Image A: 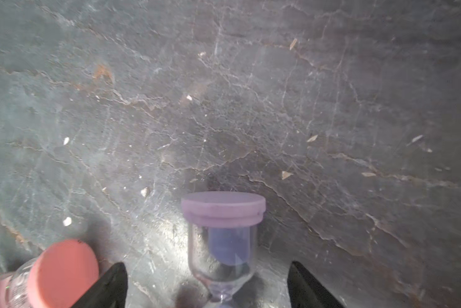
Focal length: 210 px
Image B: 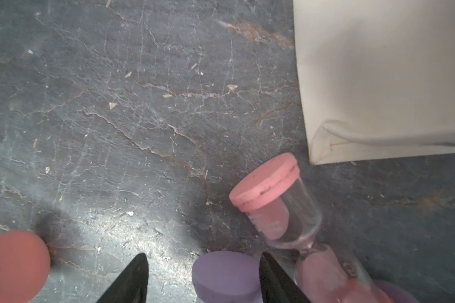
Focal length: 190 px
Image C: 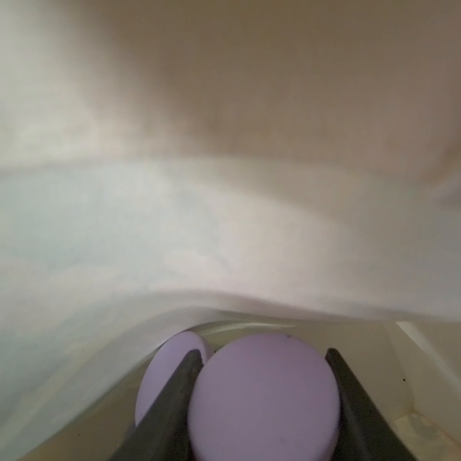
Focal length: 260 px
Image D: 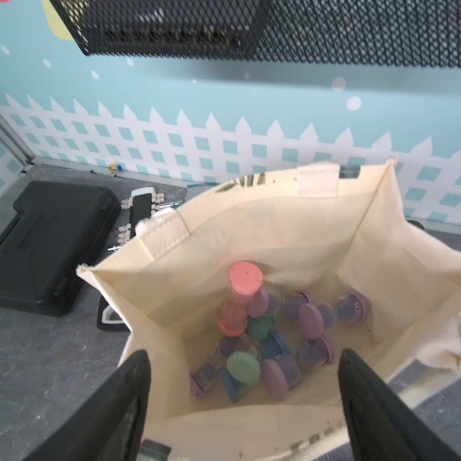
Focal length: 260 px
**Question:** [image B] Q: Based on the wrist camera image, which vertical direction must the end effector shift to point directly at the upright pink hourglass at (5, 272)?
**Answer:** Down

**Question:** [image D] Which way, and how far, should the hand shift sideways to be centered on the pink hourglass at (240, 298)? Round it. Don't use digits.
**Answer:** One centimetre to the left

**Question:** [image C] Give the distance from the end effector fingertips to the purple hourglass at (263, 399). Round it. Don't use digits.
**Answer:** Three centimetres

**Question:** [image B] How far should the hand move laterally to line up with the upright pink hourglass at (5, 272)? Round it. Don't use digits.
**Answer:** Twelve centimetres to the left

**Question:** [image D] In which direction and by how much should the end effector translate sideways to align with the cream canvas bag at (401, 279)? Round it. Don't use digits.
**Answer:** Fifteen centimetres to the right

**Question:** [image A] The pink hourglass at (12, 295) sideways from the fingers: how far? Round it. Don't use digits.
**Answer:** Thirteen centimetres to the left

